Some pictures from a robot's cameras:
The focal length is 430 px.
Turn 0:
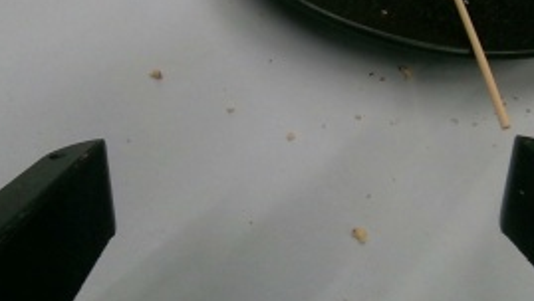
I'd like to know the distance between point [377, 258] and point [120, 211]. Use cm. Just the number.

8.2

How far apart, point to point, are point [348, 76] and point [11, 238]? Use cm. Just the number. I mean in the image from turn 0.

13.4

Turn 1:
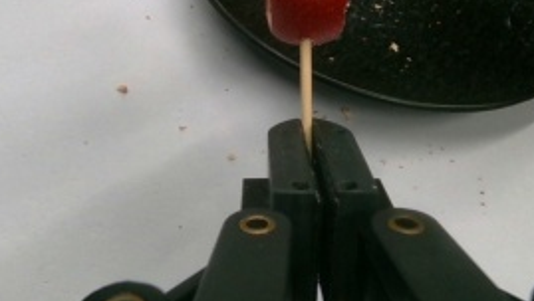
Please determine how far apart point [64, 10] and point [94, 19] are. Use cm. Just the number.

1.6

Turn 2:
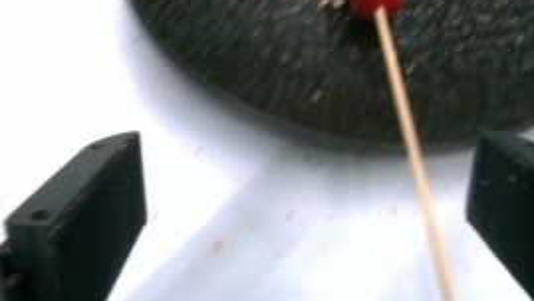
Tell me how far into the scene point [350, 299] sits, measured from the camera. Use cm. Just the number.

14.2

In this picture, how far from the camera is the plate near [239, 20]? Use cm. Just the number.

16.7

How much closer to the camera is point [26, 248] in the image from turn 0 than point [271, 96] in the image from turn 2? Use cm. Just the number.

8.3

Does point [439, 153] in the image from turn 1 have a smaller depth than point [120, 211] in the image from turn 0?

no

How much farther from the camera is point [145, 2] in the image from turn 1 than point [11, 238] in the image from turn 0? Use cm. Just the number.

15.3

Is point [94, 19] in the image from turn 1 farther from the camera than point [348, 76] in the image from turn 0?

yes

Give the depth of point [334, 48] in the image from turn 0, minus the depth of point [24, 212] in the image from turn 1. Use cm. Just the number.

2.7

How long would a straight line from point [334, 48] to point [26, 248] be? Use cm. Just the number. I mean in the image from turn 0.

13.9

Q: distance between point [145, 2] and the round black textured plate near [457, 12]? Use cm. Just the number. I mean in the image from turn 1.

16.5

